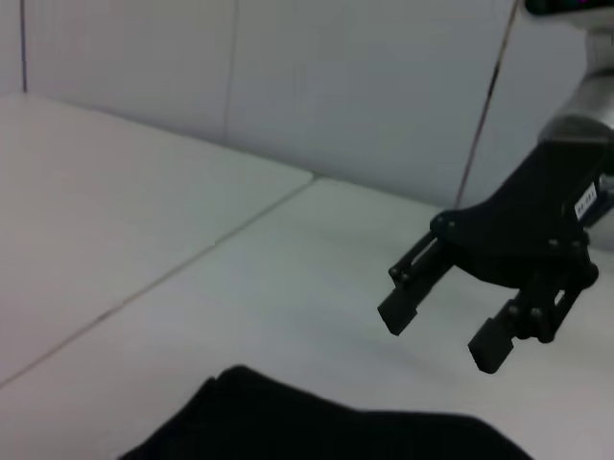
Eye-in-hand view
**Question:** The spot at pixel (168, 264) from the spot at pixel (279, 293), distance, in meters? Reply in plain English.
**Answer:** Measured point to point, the spot at pixel (168, 264) and the spot at pixel (279, 293) are 0.11 meters apart.

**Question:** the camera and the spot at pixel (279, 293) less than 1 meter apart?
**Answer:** Yes

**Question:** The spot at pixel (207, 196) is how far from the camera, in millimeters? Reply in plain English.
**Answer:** The distance from the camera to the spot at pixel (207, 196) is 714 millimeters.

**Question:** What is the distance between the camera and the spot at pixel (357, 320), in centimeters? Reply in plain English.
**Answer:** The distance from the camera to the spot at pixel (357, 320) is 51 centimeters.

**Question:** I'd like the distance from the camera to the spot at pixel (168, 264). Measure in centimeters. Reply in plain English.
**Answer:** From the viewpoint of this photo, the spot at pixel (168, 264) is 55 centimeters away.

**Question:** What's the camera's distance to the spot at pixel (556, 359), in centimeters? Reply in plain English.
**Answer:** The spot at pixel (556, 359) has a depth from the camera of 51 centimeters.

